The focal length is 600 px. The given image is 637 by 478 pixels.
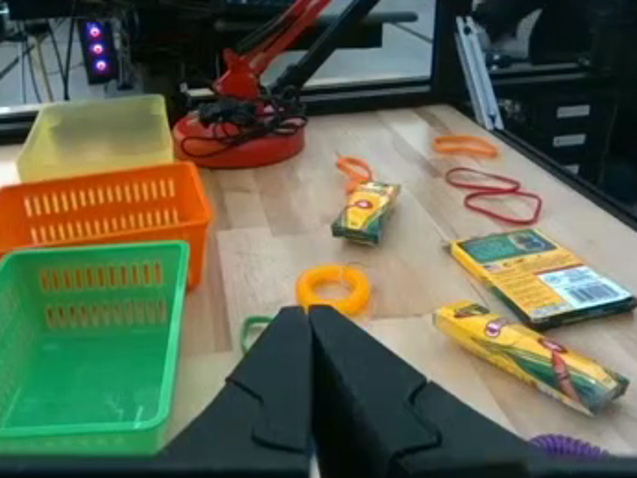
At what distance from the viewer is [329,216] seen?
51.2 centimetres

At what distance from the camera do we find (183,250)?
35.0 cm

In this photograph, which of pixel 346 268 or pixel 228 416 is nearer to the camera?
pixel 228 416

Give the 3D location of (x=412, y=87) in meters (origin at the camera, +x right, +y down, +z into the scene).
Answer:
(0.120, -0.198, 0.792)

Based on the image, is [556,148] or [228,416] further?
[556,148]

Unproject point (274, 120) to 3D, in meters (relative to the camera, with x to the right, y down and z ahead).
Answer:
(-0.047, -0.121, 0.608)

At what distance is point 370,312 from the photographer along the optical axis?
0.391 meters

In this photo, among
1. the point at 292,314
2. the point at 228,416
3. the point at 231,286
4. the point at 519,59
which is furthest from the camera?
the point at 519,59

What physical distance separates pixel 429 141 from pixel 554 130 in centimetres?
25.5

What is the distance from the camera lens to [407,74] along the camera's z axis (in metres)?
0.838

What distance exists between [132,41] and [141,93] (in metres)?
0.065

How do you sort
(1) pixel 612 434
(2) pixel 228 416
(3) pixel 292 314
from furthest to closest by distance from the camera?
1. (1) pixel 612 434
2. (3) pixel 292 314
3. (2) pixel 228 416

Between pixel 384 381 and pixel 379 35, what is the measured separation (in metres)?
1.051

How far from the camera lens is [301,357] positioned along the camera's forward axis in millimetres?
83

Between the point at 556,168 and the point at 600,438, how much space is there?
344mm

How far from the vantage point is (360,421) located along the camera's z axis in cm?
7.2

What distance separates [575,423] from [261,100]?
17.61 inches

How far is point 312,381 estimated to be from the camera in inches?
3.16

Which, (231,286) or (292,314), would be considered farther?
(231,286)

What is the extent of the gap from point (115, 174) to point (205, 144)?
15.1 cm

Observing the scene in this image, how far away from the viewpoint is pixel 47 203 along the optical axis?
17.40 inches

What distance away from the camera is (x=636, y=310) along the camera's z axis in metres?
0.393

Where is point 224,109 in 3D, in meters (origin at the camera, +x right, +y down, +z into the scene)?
(-0.097, -0.131, 0.599)
